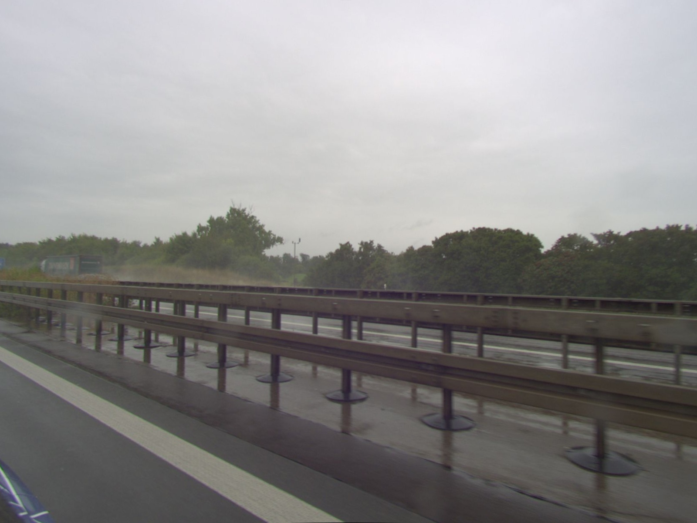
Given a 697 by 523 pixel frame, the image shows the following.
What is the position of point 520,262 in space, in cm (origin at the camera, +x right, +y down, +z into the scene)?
(1094, 3, 2767)

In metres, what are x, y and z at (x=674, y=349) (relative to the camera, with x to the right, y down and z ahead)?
(2.19, 0.57, 2.92)

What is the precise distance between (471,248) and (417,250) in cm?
510

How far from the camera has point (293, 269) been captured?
44.1 m

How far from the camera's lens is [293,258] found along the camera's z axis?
4413 cm

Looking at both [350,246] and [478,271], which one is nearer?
[478,271]

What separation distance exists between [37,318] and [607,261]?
2665 centimetres

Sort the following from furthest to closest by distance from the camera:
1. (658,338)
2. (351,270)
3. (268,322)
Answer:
(351,270) → (268,322) → (658,338)

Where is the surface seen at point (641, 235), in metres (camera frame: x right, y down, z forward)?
(15.65, -1.35, 23.21)

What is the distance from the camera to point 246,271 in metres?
59.6

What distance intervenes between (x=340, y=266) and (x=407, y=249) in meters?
6.08

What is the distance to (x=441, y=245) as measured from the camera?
100ft

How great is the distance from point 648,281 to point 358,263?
823 inches

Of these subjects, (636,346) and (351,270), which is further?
(351,270)

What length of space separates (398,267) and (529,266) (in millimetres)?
9364

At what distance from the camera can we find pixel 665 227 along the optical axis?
890 inches

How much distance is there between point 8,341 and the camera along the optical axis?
29.8 feet

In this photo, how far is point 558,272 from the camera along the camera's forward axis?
2537cm

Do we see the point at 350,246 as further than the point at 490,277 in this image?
Yes

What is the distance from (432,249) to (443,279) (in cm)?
288

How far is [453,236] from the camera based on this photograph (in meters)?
31.0

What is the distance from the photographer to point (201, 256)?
65372 mm

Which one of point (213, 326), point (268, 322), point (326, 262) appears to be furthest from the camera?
point (326, 262)
